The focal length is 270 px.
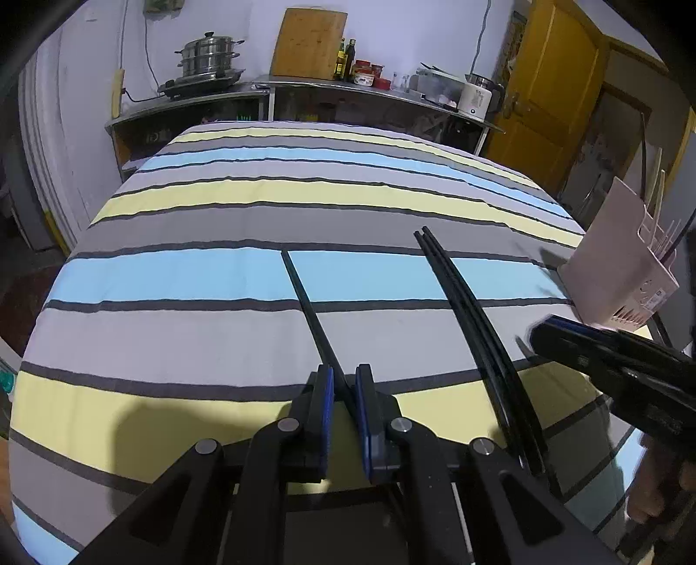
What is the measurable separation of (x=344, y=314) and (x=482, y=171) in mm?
424

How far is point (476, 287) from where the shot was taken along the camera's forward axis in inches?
7.29

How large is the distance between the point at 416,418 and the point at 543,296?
17.8cm

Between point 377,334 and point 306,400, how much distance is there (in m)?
0.065

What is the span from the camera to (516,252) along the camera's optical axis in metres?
0.231

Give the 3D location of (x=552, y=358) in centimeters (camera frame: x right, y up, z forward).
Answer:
(11.6, -3.0, 11.4)

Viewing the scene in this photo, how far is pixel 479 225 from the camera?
0.245 meters

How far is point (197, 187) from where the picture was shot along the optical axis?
213 millimetres

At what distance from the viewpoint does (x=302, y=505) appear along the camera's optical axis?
88 mm

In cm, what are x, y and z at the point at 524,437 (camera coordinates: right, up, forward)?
(10.5, -7.8, 11.5)

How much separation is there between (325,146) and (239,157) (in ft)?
0.388

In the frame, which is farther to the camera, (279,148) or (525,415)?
(279,148)

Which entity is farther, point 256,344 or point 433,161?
point 433,161

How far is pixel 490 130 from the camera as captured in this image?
3.503ft

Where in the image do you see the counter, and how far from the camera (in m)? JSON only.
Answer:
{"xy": [330, 84], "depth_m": 0.798}

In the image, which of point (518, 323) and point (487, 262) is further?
point (487, 262)

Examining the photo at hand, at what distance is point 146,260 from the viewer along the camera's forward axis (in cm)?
15.1

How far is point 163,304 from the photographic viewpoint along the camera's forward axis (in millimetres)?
134
